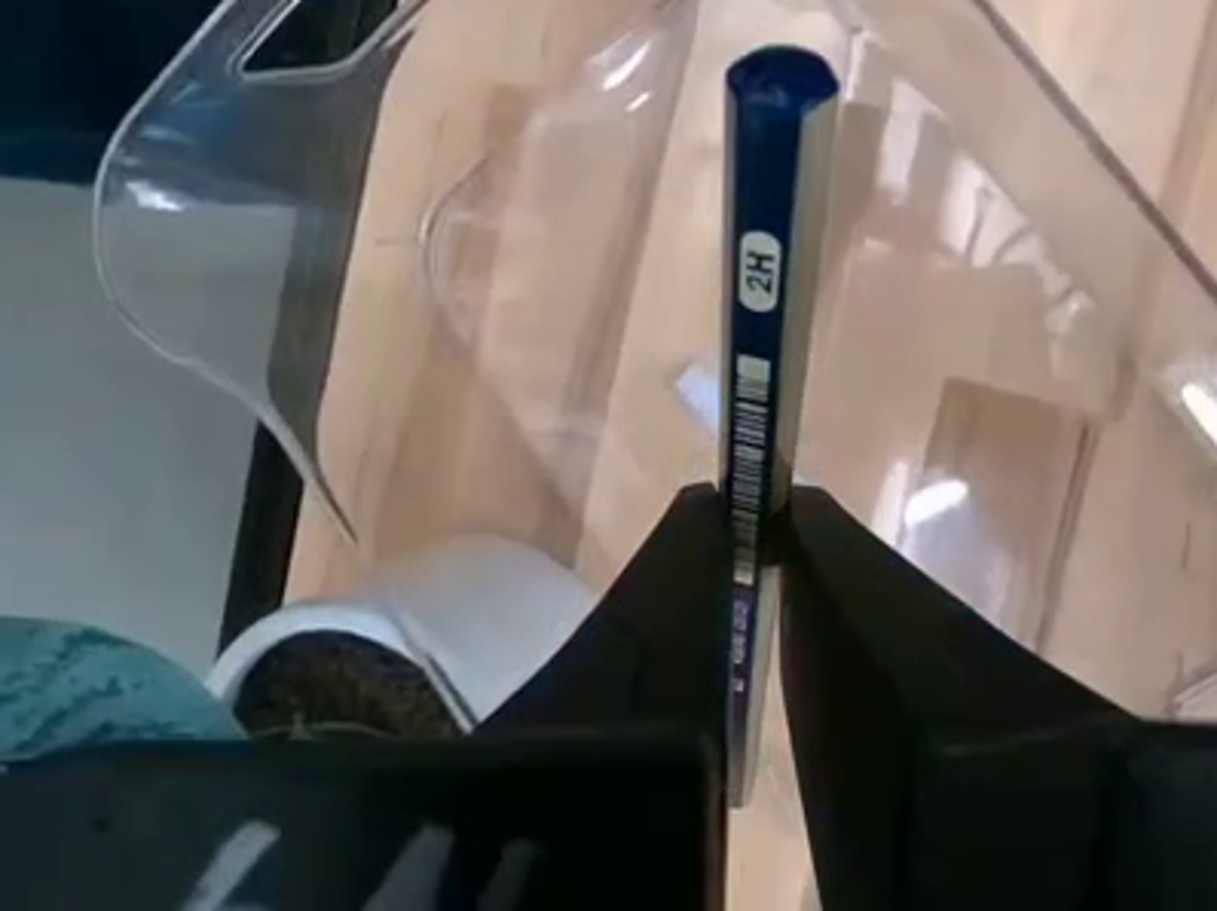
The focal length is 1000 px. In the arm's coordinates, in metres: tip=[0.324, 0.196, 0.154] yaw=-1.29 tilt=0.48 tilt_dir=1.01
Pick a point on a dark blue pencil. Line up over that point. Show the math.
Dark blue pencil: at (750, 334)
Going straight down, the gripper lands at: (909, 427)
Offset right in the image: about 0.006 m (as if seen from straight overhead; perspective puts the point's pixel left of the landing spot)
Offset up in the image: about 0.021 m
Image right, in the arm's axes = (cos(yaw), sin(yaw)) = (cos(-1.29), sin(-1.29)) = (0.277, -0.961)
Image up, in the arm's axes = (-sin(yaw), cos(yaw)) = (0.961, 0.277)
Move = offset right * image right + offset up * image up = 0.006 * (0.277, -0.961) + 0.021 * (0.961, 0.277) = (0.022, 0.000) m
Target = tip + move = (0.324, 0.196) + (0.022, 0.000) = (0.346, 0.196) m
Length of the move = sqrt(0.022^2 + 0.000^2) = 0.022 m
Already lined up (within 0.02 m)? 0.022 >= 0.02, so no
